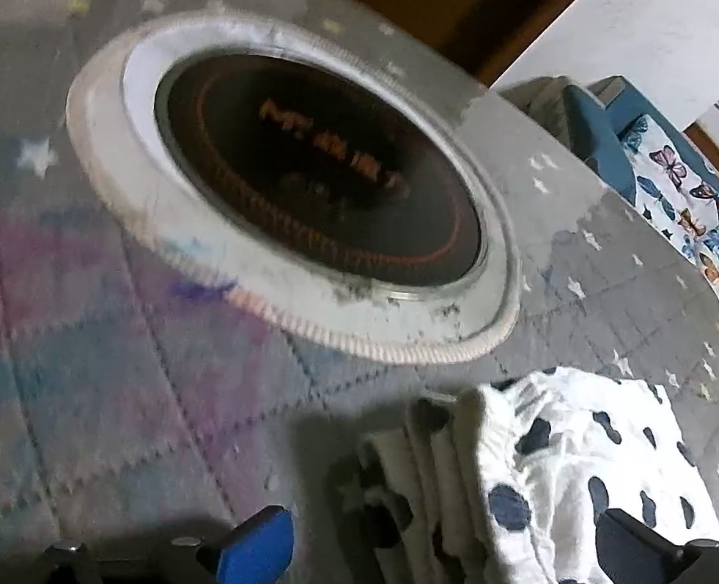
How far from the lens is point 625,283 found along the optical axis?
477 mm

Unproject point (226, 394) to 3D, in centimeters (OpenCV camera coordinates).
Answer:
(-4.7, 3.4, 18.5)

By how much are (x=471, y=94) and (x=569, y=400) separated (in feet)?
1.447

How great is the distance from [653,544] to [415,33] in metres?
2.501

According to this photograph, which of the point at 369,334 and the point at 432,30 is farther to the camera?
the point at 432,30

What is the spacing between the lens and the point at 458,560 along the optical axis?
151mm

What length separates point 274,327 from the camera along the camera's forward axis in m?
0.216

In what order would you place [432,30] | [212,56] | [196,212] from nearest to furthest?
[196,212]
[212,56]
[432,30]

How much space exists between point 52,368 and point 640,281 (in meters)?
0.527

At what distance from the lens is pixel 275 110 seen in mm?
333

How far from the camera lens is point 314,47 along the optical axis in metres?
0.424

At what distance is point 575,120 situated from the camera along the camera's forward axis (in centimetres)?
164.8

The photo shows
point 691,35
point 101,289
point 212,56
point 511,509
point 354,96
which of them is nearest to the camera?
point 511,509

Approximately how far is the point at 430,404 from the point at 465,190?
0.821ft

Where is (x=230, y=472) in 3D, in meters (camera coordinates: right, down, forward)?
(-0.043, 0.057, 0.166)

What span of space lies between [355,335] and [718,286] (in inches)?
93.99

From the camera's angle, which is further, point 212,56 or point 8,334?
point 212,56

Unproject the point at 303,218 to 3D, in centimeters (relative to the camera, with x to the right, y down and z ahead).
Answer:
(-2.9, -3.8, 27.8)

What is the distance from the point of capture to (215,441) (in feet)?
0.561

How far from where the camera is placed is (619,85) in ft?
6.404

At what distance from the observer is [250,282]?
22.6 centimetres

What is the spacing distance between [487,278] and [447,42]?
226.2 cm
